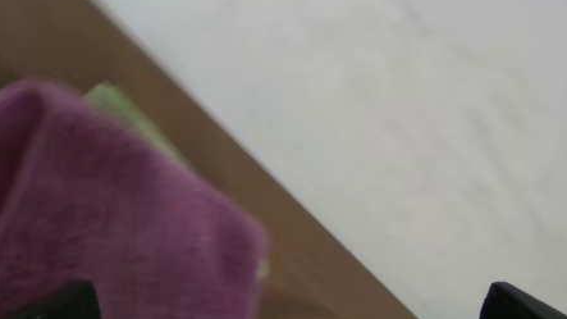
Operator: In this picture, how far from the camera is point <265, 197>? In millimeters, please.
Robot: 326 mm
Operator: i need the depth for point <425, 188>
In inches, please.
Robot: 14.4 in
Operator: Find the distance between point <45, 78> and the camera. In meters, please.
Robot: 0.219 m
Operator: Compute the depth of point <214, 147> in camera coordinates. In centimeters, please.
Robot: 30.3 cm
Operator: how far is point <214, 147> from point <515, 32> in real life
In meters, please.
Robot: 0.217 m
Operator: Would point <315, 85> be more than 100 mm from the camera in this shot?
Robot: yes
